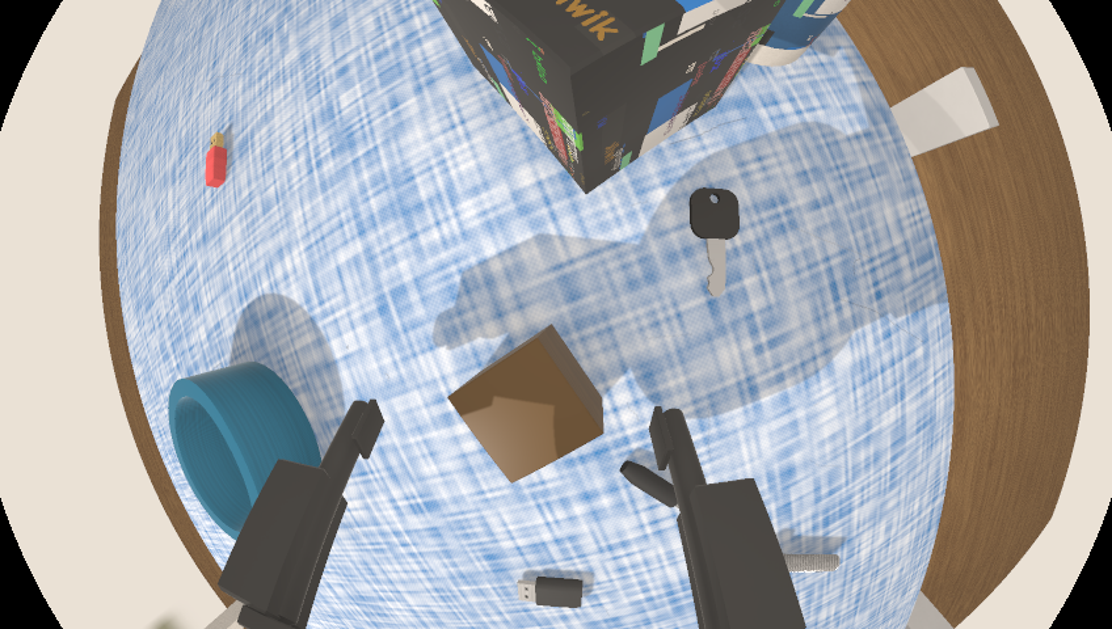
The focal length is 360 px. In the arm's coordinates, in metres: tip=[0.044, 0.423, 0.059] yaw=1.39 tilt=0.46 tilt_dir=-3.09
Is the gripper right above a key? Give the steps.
Key: pixel (715, 229)
Where the gripper would land: (525, 395)
Offset right in the image: about 0.071 m
Offset up in the image: about 0.064 m
Image right, in the arm's axes = (cos(yaw), sin(yaw)) = (cos(1.39), sin(1.39)) = (0.180, 0.984)
Image up, in the arm's axes = (-sin(yaw), cos(yaw)) = (-0.984, 0.180)
Move = offset right * image right + offset up * image up = 0.071 * (0.180, 0.984) + 0.064 * (-0.984, 0.180) = (-0.050, 0.081) m
Goal = tip + move = (0.044, 0.423) + (-0.050, 0.081) = (-0.006, 0.504) m
Length of the move = sqrt((-0.050)^2 + 0.081^2) = 0.095 m
Lined up (within 0.02 m)? 0.095 >= 0.02, so no
